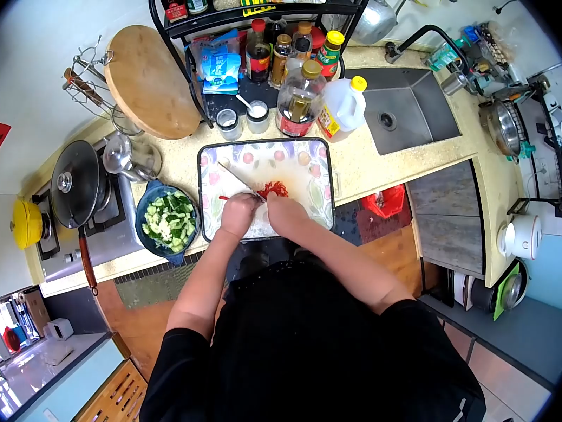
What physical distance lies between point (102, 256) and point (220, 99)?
27.12 inches

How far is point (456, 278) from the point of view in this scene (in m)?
1.177

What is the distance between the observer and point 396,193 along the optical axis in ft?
4.307

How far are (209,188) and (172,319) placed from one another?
382mm

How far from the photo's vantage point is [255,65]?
1.630 ft

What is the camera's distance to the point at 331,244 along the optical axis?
419 mm

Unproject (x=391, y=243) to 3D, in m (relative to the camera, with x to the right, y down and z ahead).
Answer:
(0.883, 0.253, 1.554)

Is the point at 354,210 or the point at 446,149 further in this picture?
the point at 354,210

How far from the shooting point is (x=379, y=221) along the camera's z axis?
152.6 cm

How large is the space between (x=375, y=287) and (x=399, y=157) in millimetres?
529

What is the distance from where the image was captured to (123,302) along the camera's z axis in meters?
1.314

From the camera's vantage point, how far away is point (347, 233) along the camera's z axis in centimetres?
153.1

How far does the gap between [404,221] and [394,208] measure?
458 millimetres

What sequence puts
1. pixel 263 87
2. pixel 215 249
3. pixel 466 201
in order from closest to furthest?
pixel 215 249
pixel 263 87
pixel 466 201

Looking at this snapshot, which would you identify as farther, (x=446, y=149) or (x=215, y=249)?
(x=446, y=149)

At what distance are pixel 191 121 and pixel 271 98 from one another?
260 mm

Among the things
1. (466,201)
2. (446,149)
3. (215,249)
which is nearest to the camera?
(215,249)

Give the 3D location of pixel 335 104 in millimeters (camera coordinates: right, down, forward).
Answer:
(138, -263, 480)

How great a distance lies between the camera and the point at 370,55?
66.5 cm

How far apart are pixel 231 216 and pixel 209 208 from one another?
0.117m

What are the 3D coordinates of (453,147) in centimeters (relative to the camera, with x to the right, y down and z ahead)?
(77.6, -28.7, 70.6)

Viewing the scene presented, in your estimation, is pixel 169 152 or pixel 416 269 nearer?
pixel 169 152

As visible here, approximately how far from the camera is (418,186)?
1.398m
